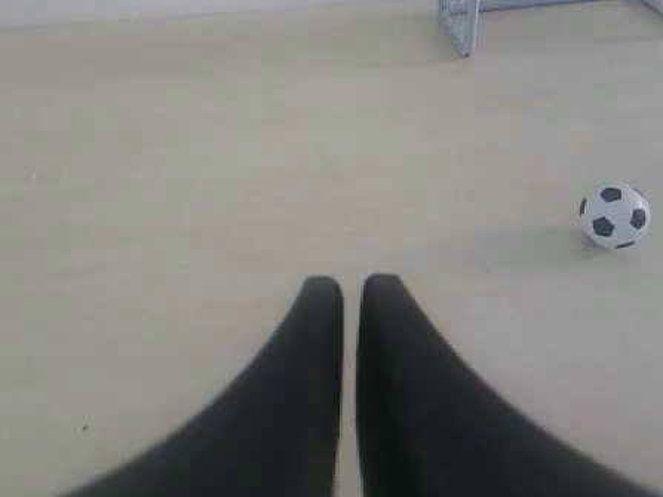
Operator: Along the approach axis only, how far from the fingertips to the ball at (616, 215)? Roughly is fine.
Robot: 0.24 m.
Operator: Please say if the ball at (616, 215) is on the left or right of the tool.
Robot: Right.
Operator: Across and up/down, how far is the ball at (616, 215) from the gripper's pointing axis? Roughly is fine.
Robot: Right 0.13 m / down 0.08 m.
